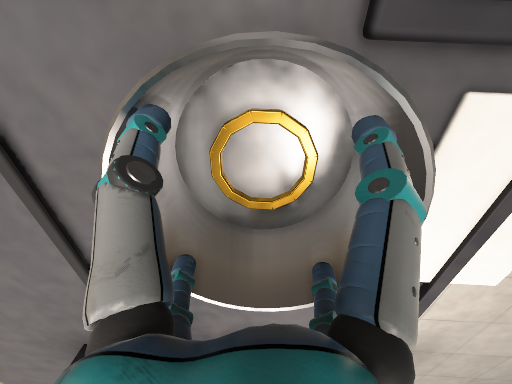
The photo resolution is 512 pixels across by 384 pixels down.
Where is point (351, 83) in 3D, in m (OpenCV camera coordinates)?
(0.051, -0.058, 0.106)

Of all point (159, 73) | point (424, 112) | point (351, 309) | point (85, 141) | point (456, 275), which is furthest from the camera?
point (456, 275)

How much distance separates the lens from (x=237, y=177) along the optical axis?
0.676 ft

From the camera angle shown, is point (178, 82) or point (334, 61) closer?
point (334, 61)

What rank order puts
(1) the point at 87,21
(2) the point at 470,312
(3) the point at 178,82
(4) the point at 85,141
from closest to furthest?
(3) the point at 178,82, (1) the point at 87,21, (4) the point at 85,141, (2) the point at 470,312

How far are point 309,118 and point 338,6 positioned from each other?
0.246 ft

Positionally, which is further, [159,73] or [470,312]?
[470,312]

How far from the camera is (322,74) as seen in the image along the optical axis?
0.14 metres

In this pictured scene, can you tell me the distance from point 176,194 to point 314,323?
0.15 m

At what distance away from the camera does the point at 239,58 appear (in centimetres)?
12.0

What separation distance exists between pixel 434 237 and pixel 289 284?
0.644 feet

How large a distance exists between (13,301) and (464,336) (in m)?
3.01

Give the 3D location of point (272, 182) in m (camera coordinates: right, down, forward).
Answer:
(0.017, -0.010, 0.208)

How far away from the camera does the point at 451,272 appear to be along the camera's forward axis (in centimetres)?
26.1

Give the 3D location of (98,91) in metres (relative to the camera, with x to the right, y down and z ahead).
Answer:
(-0.137, -0.088, 0.174)

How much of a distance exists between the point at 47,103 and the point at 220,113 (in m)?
0.16

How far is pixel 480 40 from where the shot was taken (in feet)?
0.44

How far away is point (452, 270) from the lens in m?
0.26

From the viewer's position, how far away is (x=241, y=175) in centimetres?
20.5

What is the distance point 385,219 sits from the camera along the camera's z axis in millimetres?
52

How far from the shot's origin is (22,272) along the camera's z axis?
313mm

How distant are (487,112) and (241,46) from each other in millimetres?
219
